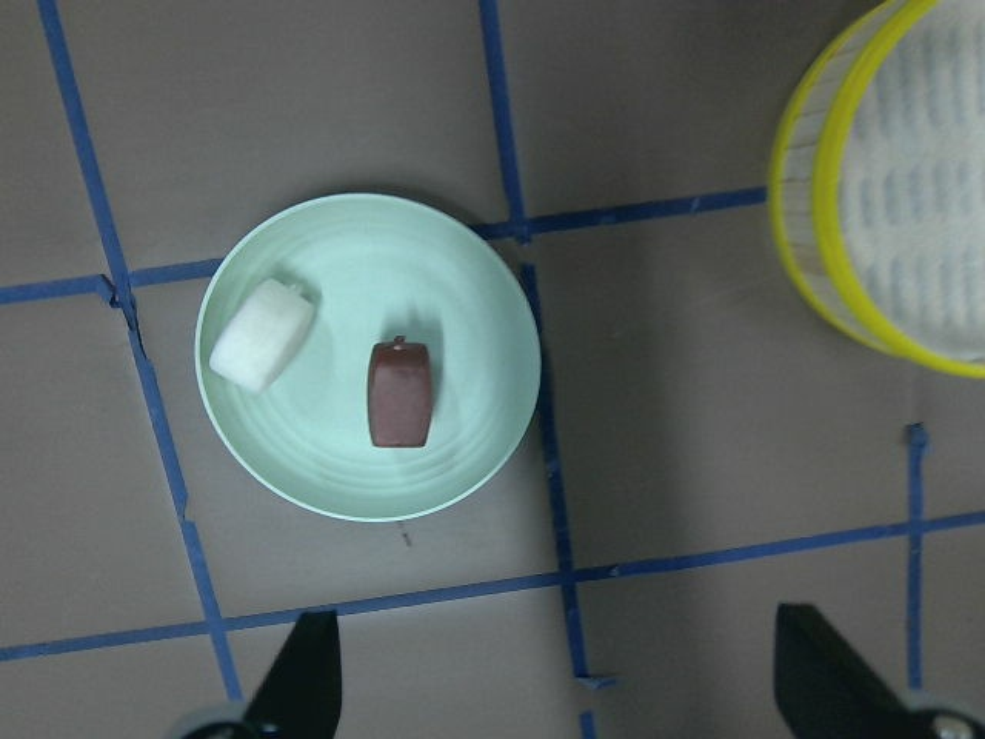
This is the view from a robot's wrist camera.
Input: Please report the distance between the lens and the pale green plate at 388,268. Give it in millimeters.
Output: Roughly 425 millimeters
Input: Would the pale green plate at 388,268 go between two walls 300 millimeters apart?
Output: Yes
